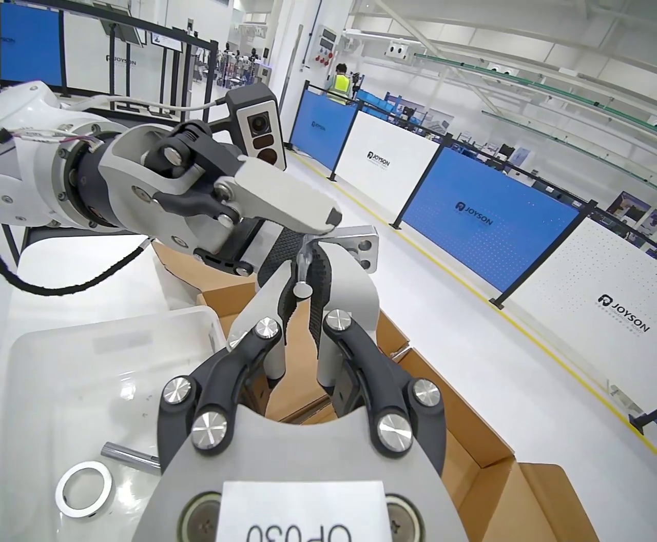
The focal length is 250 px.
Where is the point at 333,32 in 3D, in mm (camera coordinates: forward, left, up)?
(3974, -487, 3998)

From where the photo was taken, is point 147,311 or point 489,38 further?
point 489,38

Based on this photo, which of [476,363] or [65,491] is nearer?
[65,491]

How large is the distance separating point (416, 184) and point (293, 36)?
11.271ft

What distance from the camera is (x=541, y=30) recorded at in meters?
3.001

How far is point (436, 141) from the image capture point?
232.3cm

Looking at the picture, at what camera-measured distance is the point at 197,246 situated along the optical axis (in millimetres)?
162

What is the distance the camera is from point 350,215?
259.6cm

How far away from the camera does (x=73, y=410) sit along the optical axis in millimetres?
274

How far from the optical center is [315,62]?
4159 millimetres

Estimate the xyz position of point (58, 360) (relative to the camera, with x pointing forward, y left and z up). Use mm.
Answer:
(275, 278, -106)

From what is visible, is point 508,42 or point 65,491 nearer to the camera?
point 65,491

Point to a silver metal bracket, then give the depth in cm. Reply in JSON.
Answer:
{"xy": [361, 246], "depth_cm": 13.8}

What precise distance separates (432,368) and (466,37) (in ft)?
22.583

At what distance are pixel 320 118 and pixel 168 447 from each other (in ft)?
14.131

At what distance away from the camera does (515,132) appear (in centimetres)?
475.2

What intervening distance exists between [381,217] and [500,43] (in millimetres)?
4867

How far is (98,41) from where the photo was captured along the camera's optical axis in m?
2.547
